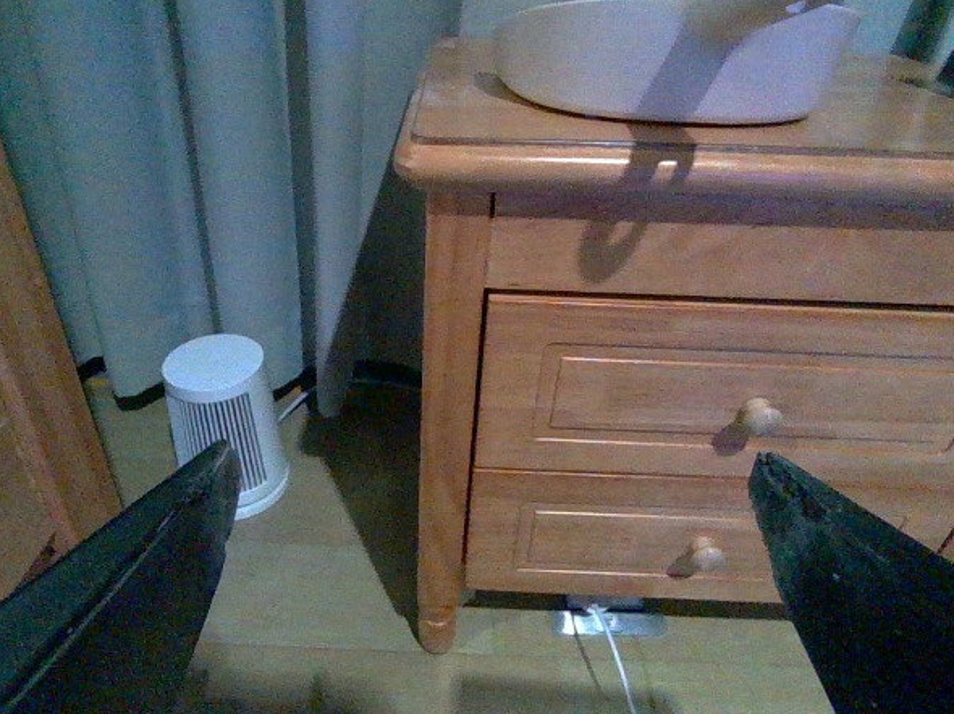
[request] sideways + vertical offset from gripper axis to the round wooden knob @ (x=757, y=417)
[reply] 8.2 in to the right, then 7.6 in down.
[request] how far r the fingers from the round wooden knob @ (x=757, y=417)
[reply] Approximately 15.4 in.
